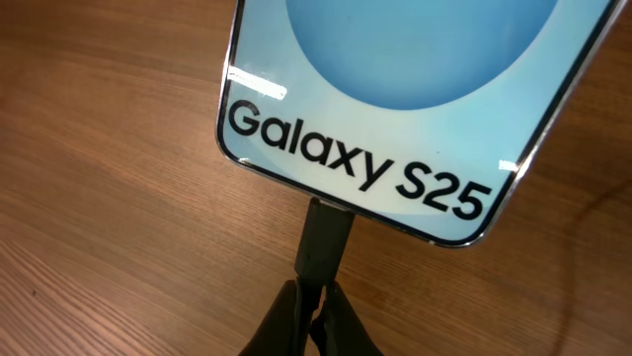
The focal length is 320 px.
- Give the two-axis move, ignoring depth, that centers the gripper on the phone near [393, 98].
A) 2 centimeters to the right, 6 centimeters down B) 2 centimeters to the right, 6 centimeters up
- B)
